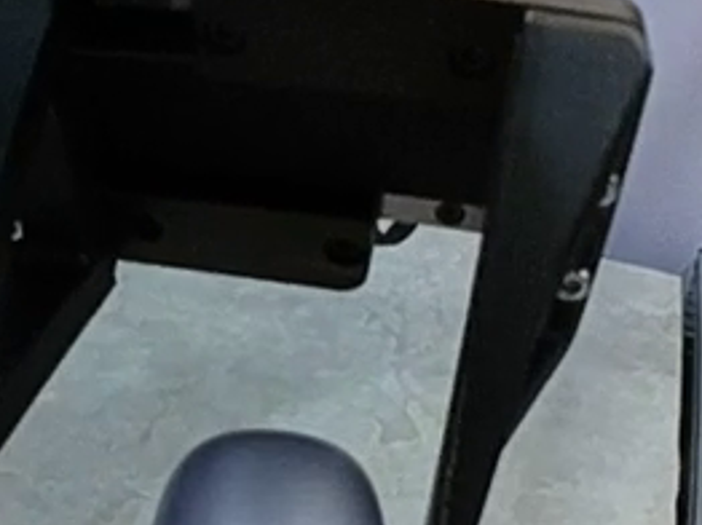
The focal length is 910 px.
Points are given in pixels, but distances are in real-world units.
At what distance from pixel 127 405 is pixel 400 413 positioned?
186 millimetres

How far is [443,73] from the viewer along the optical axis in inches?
5.59

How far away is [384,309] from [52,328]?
0.60 metres

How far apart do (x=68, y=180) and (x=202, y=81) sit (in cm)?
2.9

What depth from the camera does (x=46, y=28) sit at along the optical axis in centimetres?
13.4

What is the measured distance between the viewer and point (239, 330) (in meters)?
0.70

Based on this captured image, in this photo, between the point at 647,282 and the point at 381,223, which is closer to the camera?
the point at 381,223

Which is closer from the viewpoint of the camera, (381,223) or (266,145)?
(266,145)

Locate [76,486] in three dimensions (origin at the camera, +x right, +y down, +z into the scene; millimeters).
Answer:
(-165, 135, 523)

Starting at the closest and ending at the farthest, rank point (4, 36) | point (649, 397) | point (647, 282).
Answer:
1. point (4, 36)
2. point (649, 397)
3. point (647, 282)

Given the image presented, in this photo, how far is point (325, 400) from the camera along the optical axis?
0.62 metres

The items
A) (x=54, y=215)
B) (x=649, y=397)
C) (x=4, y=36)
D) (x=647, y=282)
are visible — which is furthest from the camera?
(x=647, y=282)

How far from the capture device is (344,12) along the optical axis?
0.14 metres

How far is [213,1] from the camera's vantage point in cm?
14.0

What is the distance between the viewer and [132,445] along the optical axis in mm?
563

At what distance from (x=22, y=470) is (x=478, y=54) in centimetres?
47.9

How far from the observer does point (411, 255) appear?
0.83 m

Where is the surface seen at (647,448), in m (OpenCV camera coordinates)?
(0.204, 0.124, 0.596)

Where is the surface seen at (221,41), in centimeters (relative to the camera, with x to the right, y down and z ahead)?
(-2.1, -3.6, 14.5)

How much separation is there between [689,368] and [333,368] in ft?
0.95

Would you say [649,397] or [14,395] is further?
[649,397]

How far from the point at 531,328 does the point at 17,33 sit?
0.288 feet

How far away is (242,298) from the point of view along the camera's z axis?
29.11 inches
